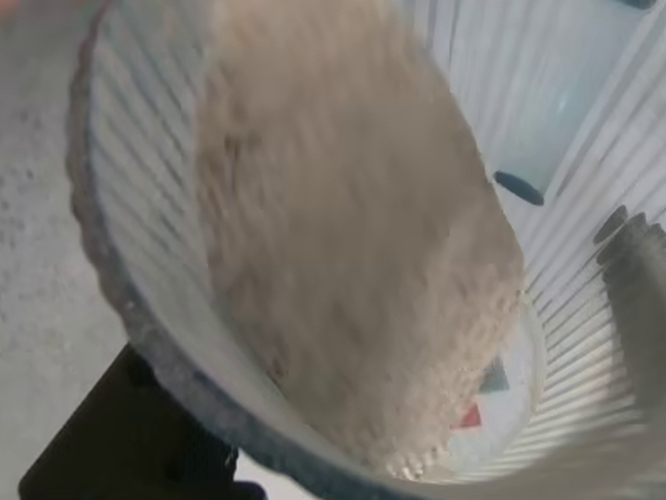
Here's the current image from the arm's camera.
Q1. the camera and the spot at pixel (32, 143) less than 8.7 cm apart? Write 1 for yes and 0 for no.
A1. 0

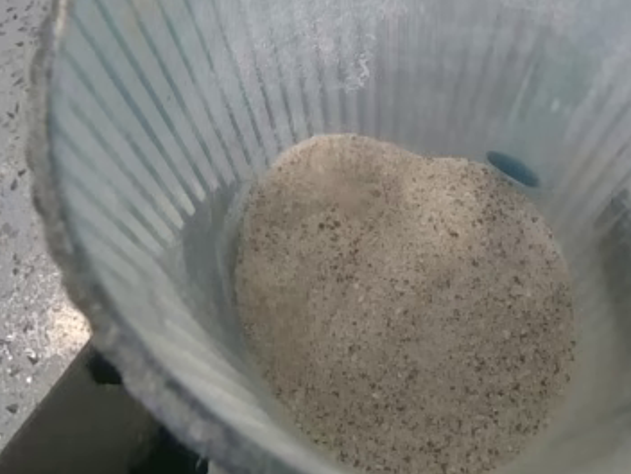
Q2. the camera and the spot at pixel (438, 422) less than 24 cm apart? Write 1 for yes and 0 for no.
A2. 1

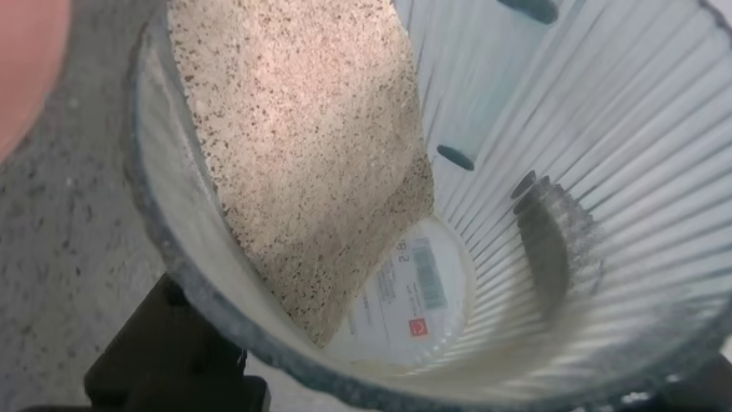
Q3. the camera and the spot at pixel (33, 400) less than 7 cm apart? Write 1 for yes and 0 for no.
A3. 0

